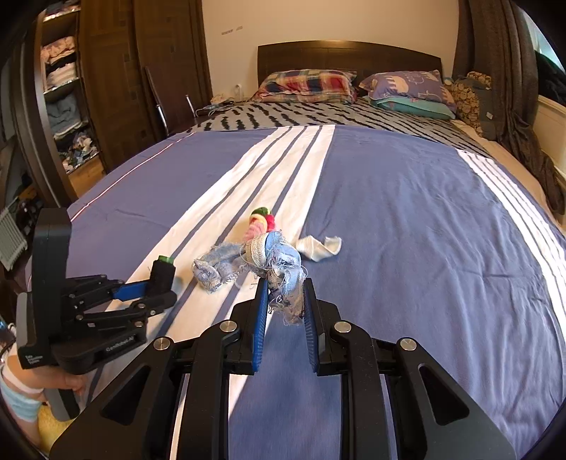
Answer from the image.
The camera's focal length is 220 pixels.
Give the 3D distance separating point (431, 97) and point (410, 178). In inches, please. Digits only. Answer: 44.9
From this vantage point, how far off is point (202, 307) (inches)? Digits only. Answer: 8.0
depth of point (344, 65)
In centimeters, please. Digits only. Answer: 122.4
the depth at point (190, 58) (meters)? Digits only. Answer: 1.352
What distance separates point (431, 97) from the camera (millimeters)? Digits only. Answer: 926
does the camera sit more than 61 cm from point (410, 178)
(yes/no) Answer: no
